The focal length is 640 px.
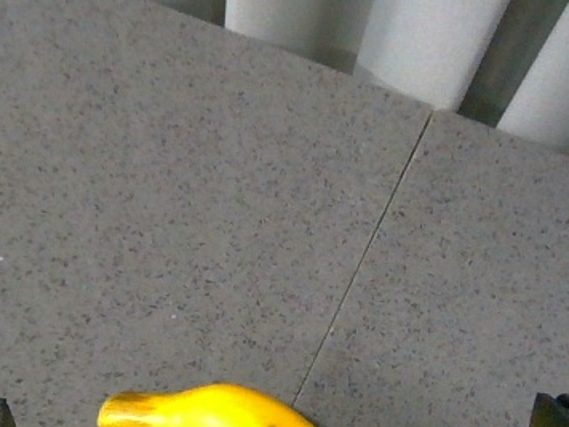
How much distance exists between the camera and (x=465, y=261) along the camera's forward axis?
32.2 centimetres

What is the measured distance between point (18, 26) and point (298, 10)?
17.4 cm

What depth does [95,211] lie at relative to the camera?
0.315 meters

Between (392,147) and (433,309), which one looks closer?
(433,309)

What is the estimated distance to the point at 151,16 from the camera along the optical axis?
1.331 feet

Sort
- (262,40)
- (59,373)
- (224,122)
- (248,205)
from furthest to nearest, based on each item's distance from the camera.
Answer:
(262,40) → (224,122) → (248,205) → (59,373)

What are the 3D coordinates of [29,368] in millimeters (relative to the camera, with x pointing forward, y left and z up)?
(262, 111, -67)

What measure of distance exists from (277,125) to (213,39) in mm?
80

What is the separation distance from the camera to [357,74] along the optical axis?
416 millimetres

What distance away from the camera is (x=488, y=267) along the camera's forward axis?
1.056 ft

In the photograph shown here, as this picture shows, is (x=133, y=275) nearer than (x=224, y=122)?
Yes

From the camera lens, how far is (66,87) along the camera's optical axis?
364 mm

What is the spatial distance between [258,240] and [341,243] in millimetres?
41

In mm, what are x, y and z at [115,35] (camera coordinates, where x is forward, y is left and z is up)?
(393, 104, 109)

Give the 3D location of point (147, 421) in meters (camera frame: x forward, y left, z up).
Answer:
(0.235, 0.052, -0.080)

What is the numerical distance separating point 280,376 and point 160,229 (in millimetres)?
95

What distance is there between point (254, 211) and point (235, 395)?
114 millimetres

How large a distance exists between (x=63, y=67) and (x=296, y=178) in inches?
6.15

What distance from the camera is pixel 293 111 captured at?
1.215 feet

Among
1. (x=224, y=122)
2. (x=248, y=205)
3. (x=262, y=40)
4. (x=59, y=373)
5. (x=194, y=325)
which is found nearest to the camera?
(x=59, y=373)

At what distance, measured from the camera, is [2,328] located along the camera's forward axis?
27.2cm

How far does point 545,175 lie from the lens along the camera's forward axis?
0.361 meters

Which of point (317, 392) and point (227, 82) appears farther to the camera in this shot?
point (227, 82)
